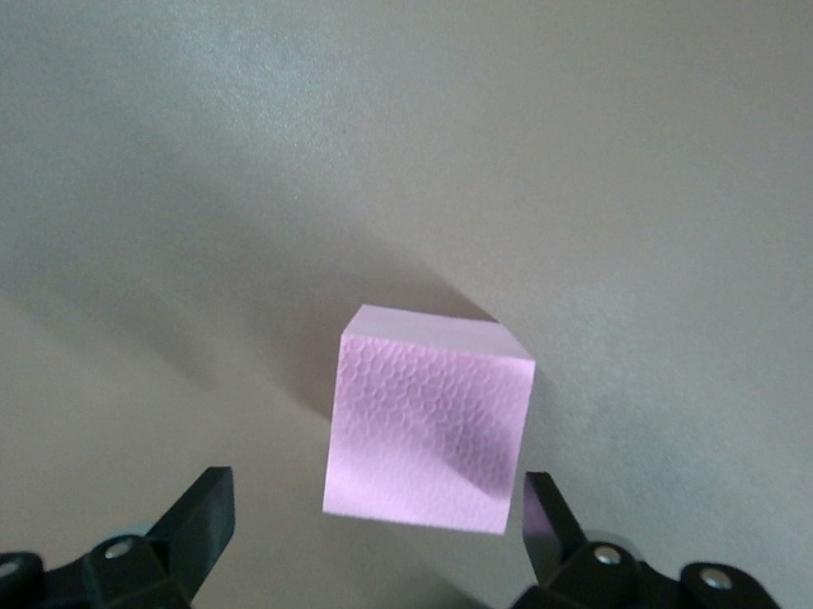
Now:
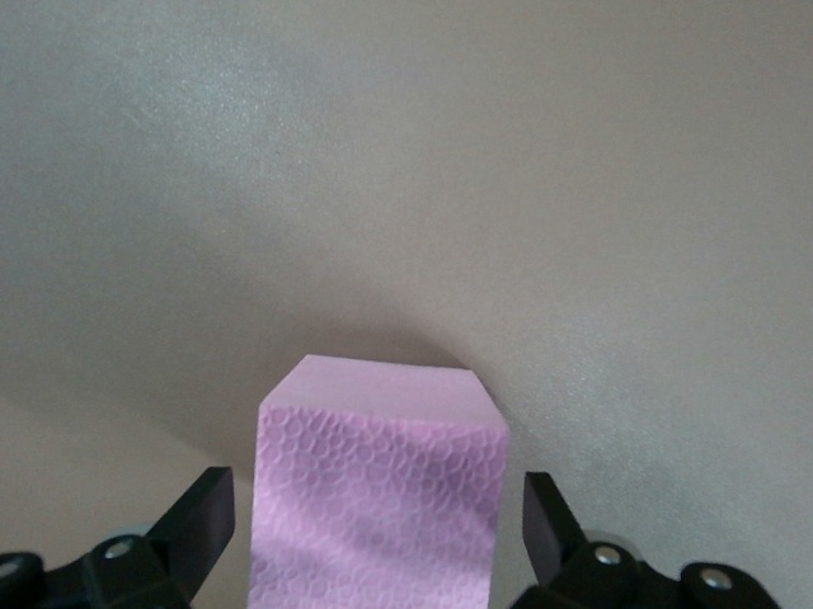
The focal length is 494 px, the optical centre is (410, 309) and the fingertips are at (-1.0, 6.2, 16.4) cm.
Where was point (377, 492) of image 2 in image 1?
[429, 406]
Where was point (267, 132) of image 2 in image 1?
[336, 113]
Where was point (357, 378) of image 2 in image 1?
[409, 323]
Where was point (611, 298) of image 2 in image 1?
[624, 267]
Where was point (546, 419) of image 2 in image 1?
[562, 367]
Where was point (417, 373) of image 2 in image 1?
[457, 323]
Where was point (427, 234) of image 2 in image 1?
[468, 205]
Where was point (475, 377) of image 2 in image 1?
[505, 328]
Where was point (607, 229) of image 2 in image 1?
[623, 206]
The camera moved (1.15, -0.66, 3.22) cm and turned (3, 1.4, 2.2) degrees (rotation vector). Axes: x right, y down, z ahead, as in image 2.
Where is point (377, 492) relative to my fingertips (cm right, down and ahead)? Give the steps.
Match in image 1: (429, 406)
Lens distortion: small
With the camera's turn undone = (429, 406) rotated by (-3, -1.4, -2.2) degrees = (421, 432)
Disparity in y = 432 - 492 = -60 px
Pixels from centre = 432 - 309 = 123 px
Depth = (focal length × move down - pixels from centre × move ahead) / disparity = (494 × (-0.66) - 123 × 3.22) / (-60) = (-326.04 - 396.06) / (-60) = -722.1 / (-60) = 12.0 cm
Right of the camera = (x - centre x) × depth / focal length = (377 - 410) × 12.0 / 494 = -0.8 cm
Down from the camera = (y - centre y) × depth / focal length = (492 - 309) × 12.0 / 494 = 4.4 cm
From the fingertips = (right, down, depth) - fingertips = (-0.8, 4.4, 12.0) - (-1.0, 6.2, 16.4) = (0.2, -1.8, -4.4) cm
Is that point where the fingertips would close? no
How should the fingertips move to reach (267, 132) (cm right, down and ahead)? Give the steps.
Match in image 1: (336, 113)
Lens distortion: small
With the camera's turn undone = (336, 113) rotated by (-3, -1.4, -2.2) degrees = (318, 145)
Disparity in x = 318 - 267 = 51 px
Pixels from centre = 318 - 410 = -92 px
Depth = (focal length × move right - pixels from centre × move ahead) / disparity = (494 × 1.15 - (-92) × 3.22) / 51 = (568.1 - (-296.24)) / 51 = 864.34 / 51 = 16.9 cm
Right of the camera = (x - centre x) × depth / focal length = (267 - 410) × 16.9 / 494 = -4.9 cm
Down from the camera = (y - centre y) × depth / focal length = (132 - 309) × 16.9 / 494 = -6.1 cm
From the fingertips = (right, down, depth) - fingertips = (-4.9, -6.1, 16.9) - (-1.0, 6.2, 16.4) = (-3.9, -12.3, 0.5) cm
Is that point where the fingertips would close? no
